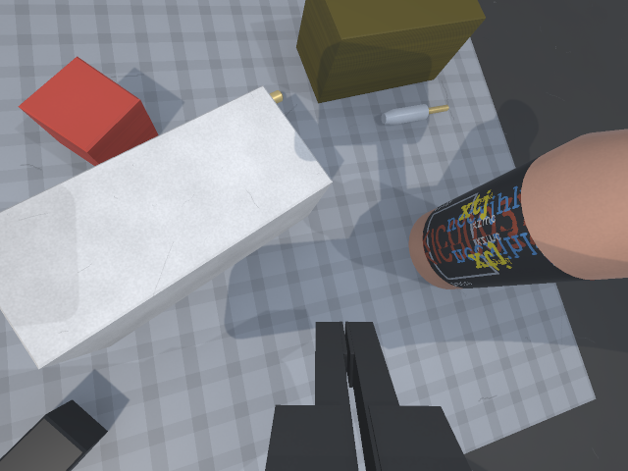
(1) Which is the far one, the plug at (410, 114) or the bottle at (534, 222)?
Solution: the plug
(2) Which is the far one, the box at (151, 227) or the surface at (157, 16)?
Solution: the surface at (157, 16)
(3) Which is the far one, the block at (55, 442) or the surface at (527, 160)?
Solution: the surface at (527, 160)
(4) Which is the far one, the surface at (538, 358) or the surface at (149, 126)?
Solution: the surface at (538, 358)
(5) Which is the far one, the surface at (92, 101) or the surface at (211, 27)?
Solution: the surface at (211, 27)
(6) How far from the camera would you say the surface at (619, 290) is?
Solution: about 209 mm
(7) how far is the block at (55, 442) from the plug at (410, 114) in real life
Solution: about 228 mm
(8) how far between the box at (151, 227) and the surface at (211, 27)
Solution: about 144 mm
